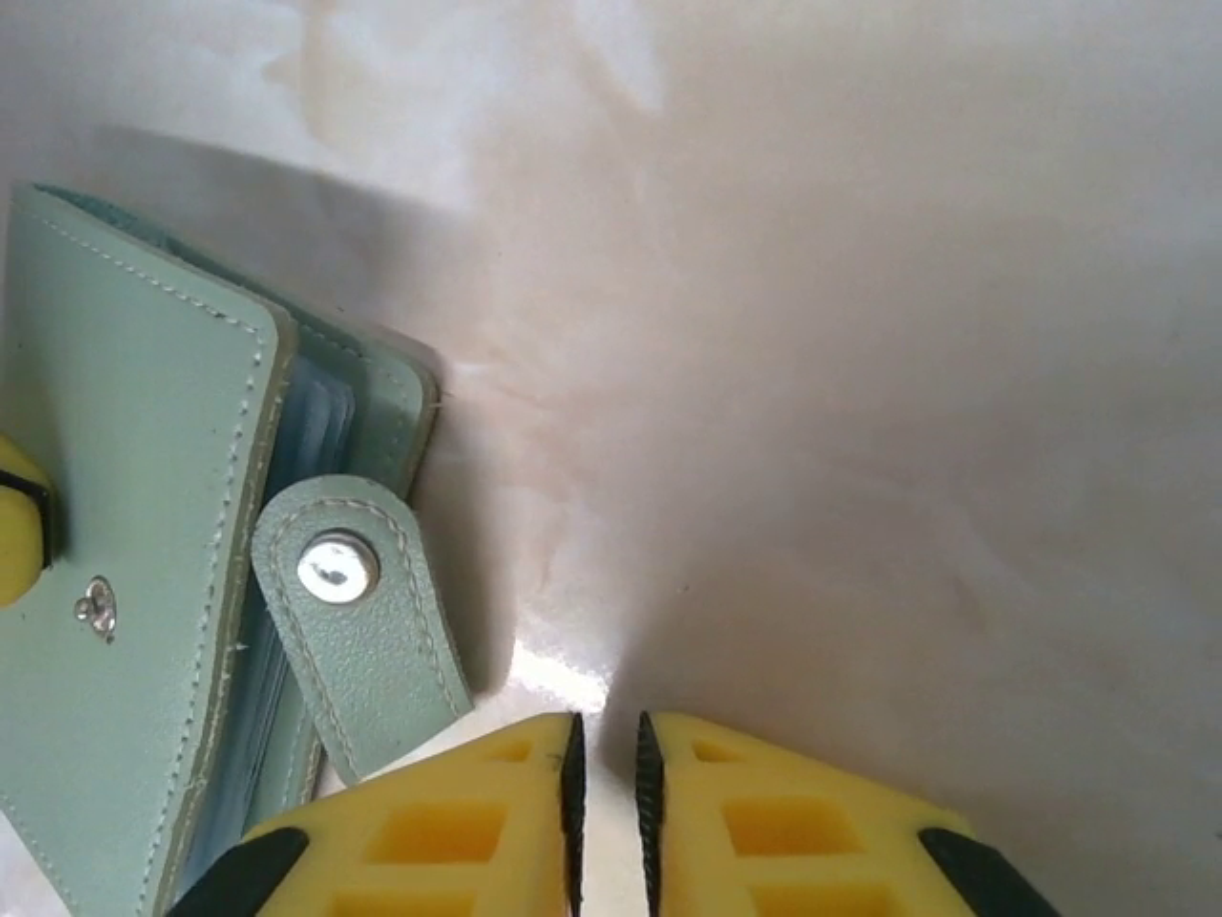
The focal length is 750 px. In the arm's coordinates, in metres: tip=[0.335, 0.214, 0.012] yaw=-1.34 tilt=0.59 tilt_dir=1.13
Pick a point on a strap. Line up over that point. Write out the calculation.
Strap: pixel (337, 553)
Where the gripper would land: (626, 741)
Error right in the picture: about -0.029 m
Error up in the picture: about 0.024 m
Picture right, in the arm's axes = (cos(yaw), sin(yaw)) = (cos(-1.34), sin(-1.34)) = (0.229, -0.973)
Picture up, in the arm's axes = (-sin(yaw), cos(yaw)) = (0.973, 0.229)
Move = error right * picture right + error up * picture up = -0.029 * (0.229, -0.973) + 0.024 * (0.973, 0.229) = (0.017, 0.034) m
Goal = tip + move = (0.335, 0.214) + (0.017, 0.034) = (0.352, 0.248) m
Distance to move = sqrt(0.017^2 + 0.034^2) = 0.038 m
Already lined up (within 0.02 m)? 0.038 >= 0.02, so no
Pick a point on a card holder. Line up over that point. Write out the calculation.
Card holder: pixel (176, 396)
Where the gripper would land: (626, 741)
Error right in the picture: about -0.051 m
Error up in the picture: about 0.044 m
Picture right, in the arm's axes = (cos(yaw), sin(yaw)) = (cos(-1.34), sin(-1.34)) = (0.229, -0.973)
Picture up, in the arm's axes = (-sin(yaw), cos(yaw)) = (0.973, 0.229)
Move = error right * picture right + error up * picture up = -0.051 * (0.229, -0.973) + 0.044 * (0.973, 0.229) = (0.031, 0.060) m
Goal = tip + move = (0.335, 0.214) + (0.031, 0.060) = (0.366, 0.274) m
Distance to move = sqrt(0.031^2 + 0.060^2) = 0.068 m
Already lined up (within 0.02 m)? 0.068 >= 0.02, so no
